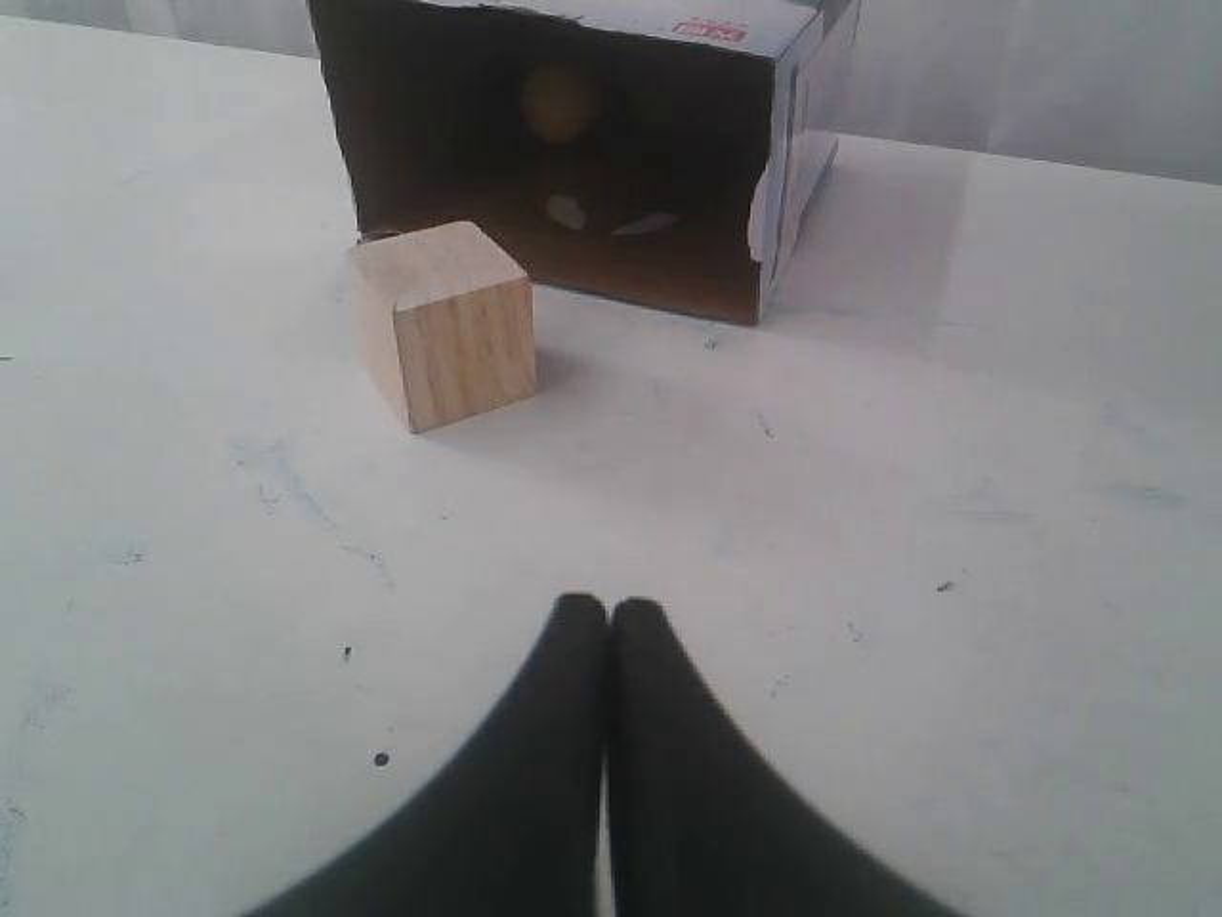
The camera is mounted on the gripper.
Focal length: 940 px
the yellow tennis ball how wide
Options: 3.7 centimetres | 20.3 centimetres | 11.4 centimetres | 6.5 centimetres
3.7 centimetres
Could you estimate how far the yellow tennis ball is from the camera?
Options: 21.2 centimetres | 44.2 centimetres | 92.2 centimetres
44.2 centimetres
